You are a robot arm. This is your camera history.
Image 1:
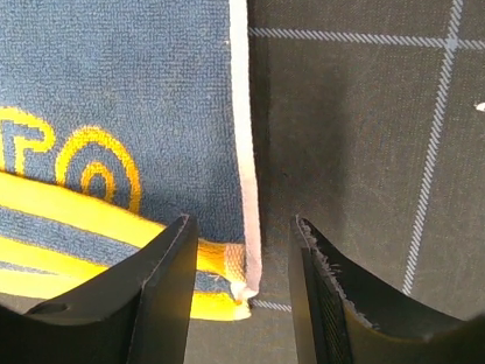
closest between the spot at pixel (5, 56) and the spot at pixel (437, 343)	the spot at pixel (437, 343)
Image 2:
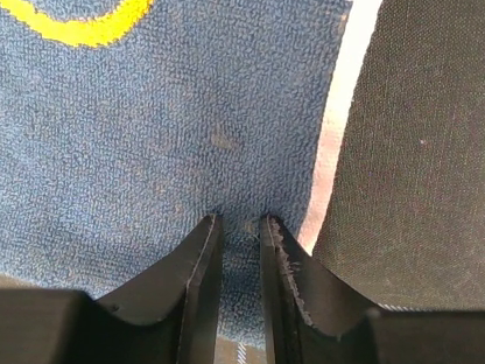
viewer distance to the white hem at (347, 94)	13.3 cm
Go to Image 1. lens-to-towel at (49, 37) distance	16.9 cm
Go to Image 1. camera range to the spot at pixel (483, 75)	14.6 cm
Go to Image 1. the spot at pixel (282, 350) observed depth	19.6 cm
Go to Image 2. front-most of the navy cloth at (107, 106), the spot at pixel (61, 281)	the navy cloth at (107, 106)
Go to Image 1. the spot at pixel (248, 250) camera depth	17.5 cm
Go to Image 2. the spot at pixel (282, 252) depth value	11.1 cm
